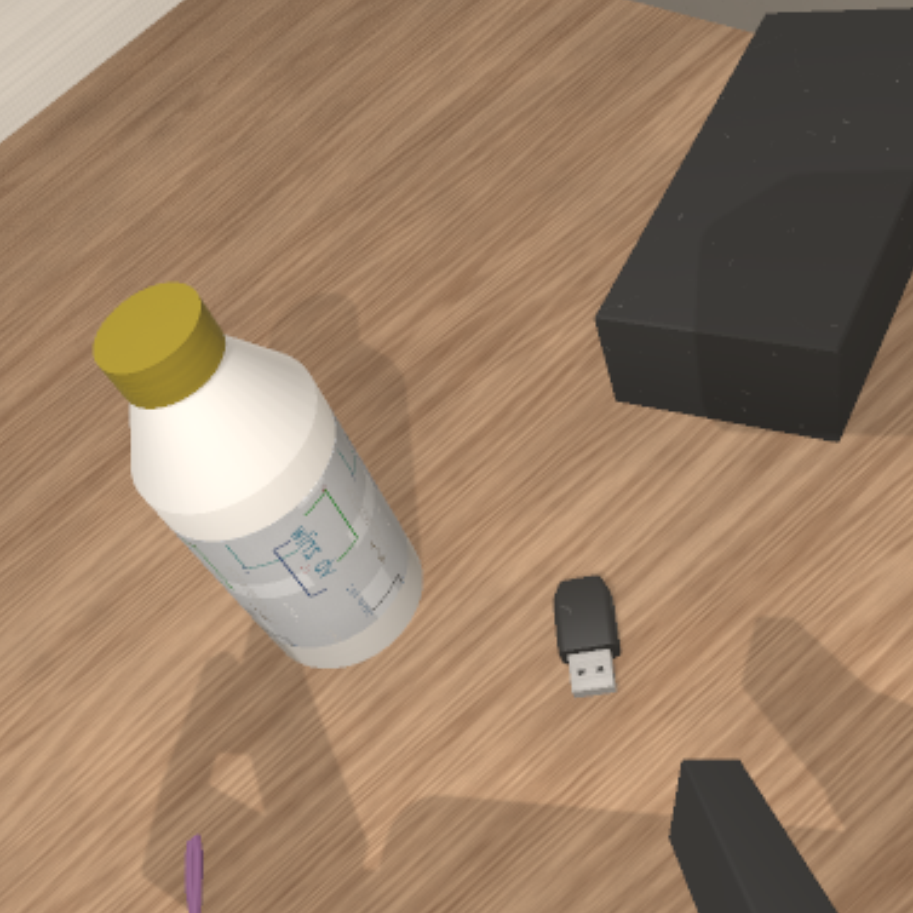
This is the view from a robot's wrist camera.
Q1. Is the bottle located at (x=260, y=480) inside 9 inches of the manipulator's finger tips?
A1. yes

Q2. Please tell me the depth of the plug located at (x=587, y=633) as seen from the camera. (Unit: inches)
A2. 11.6 inches

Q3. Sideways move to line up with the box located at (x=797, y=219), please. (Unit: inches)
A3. right 5.6 inches

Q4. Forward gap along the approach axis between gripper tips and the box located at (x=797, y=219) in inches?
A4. 8.1 inches

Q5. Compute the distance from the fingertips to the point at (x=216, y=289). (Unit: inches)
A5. 14.3 inches

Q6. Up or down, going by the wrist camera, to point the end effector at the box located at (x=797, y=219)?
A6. up

